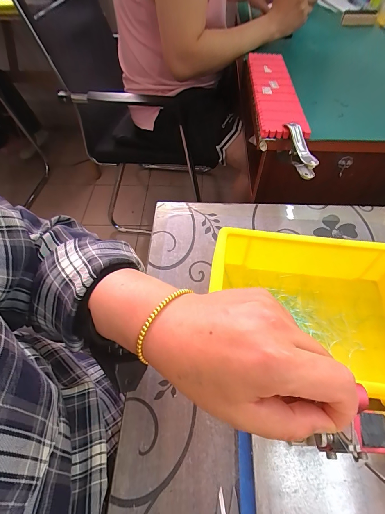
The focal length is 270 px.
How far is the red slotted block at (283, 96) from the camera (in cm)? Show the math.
Edge pixels: (270, 53), (285, 139)
Actual size ≈ 17.5 cm
Apparent size = √((285 − 270)² + (139 − 53)²) = 87 px
Distance from the camera = focal length × actual size / apparent size = 270 × 17.5 / 87 = 54.3 cm
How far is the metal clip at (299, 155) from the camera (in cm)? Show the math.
Edge pixels: (285, 124), (313, 178)
Actual size ≈ 9.7 cm
Apparent size = √((313 − 285)² + (178 − 124)²) = 61 px
Distance from the camera = focal length × actual size / apparent size = 270 × 9.7 / 61 = 42.9 cm
